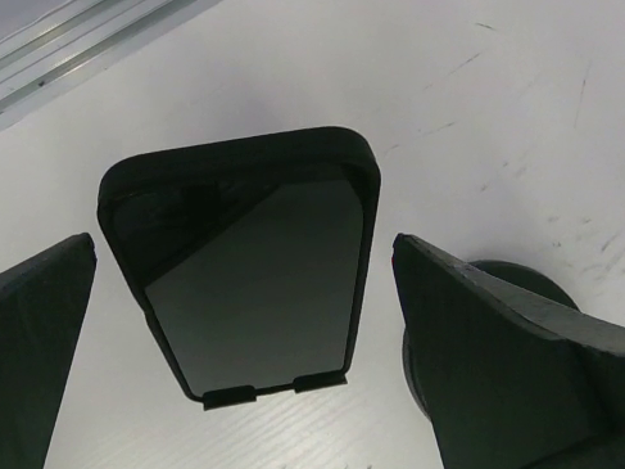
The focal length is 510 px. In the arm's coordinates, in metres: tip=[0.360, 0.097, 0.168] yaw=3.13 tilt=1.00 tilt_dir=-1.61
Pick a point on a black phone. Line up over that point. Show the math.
Black phone: at (252, 262)
Going straight down, the gripper lands at: (242, 245)
Error right in the picture: about 0.003 m
Error up in the picture: about -0.006 m
Picture right, in the arm's axes = (cos(yaw), sin(yaw)) = (cos(3.13), sin(3.13)) = (-1.000, 0.012)
Picture up, in the arm's axes = (-sin(yaw), cos(yaw)) = (-0.012, -1.000)
Move = error right * picture right + error up * picture up = 0.003 * (-1.000, 0.012) + (-0.006) * (-0.012, -1.000) = (-0.003, 0.006) m
New position = tip + move = (0.360, 0.097) + (-0.003, 0.006) = (0.357, 0.103) m
Length of the move = sqrt((-0.003)^2 + 0.006^2) = 0.007 m
Already lined up (within 0.02 m)? 0.007 < 0.02, so yes
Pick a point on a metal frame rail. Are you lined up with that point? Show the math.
Metal frame rail: at (91, 26)
Going straight down, the gripper lands at: (242, 245)
Error right in the picture: about -0.099 m
Error up in the picture: about 0.149 m
Picture right, in the arm's axes = (cos(yaw), sin(yaw)) = (cos(3.13), sin(3.13)) = (-1.000, 0.012)
Picture up, in the arm's axes = (-sin(yaw), cos(yaw)) = (-0.012, -1.000)
Move = error right * picture right + error up * picture up = -0.099 * (-1.000, 0.012) + 0.149 * (-0.012, -1.000) = (0.097, -0.150) m
New position = tip + move = (0.360, 0.097) + (0.097, -0.150) = (0.457, -0.053) m
Length of the move = sqrt(0.097^2 + (-0.150)^2) = 0.179 m
Lined up (within 0.02 m)? 0.179 >= 0.02, so no
